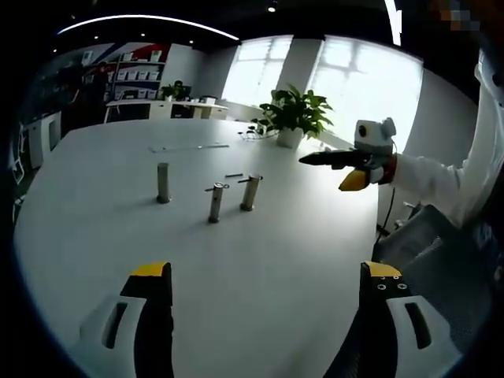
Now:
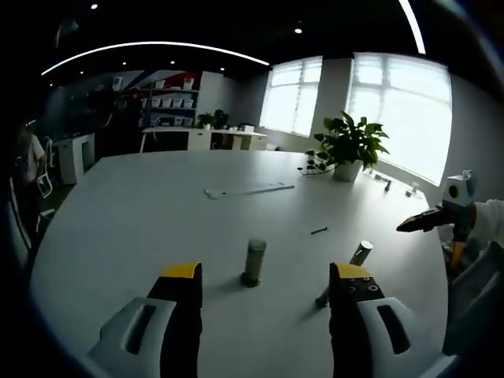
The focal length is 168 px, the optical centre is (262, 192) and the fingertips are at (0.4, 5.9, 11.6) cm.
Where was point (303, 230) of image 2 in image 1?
[221, 173]
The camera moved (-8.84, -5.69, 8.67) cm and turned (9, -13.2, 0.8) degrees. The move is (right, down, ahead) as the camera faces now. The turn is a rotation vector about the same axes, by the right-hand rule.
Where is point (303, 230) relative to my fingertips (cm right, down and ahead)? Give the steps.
In image 1: (221, 173)
Lens distortion: too large to triangulate
Depth ≈ 32.4 cm
Right of the camera ≈ 8.3 cm
Down from the camera ≈ 7.6 cm
Offset = (right, down, depth) - fingertips = (8.3, 7.6, 32.4) - (0.4, 5.9, 11.6) = (7.9, 1.7, 20.8) cm
Would closing now pinch that exact spot? no
